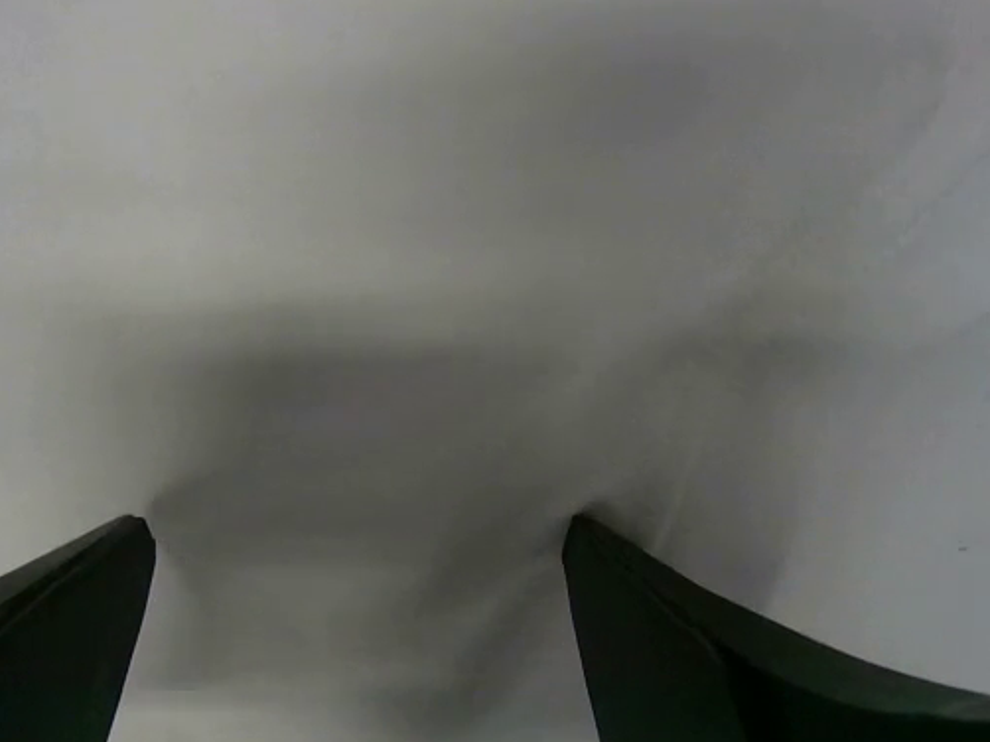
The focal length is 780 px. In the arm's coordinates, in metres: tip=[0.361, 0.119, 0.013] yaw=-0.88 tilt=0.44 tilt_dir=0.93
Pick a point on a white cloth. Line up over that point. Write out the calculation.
White cloth: pixel (379, 269)
Where the gripper would land: (360, 529)
Offset right in the image ≈ 0.004 m
Offset up in the image ≈ 0.051 m
Image right, in the arm's axes = (cos(yaw), sin(yaw)) = (cos(-0.88), sin(-0.88)) = (0.637, -0.771)
Image up, in the arm's axes = (-sin(yaw), cos(yaw)) = (0.771, 0.637)
Move = offset right × image right + offset up × image up = 0.004 × (0.637, -0.771) + 0.051 × (0.771, 0.637) = (0.042, 0.029) m
Goal = tip + move = (0.361, 0.119) + (0.042, 0.029) = (0.403, 0.148) m
Distance to move = √(0.042² + 0.029²) = 0.051 m
Lined up before moving (within 0.02 m)? 0.051 ≥ 0.02, so no
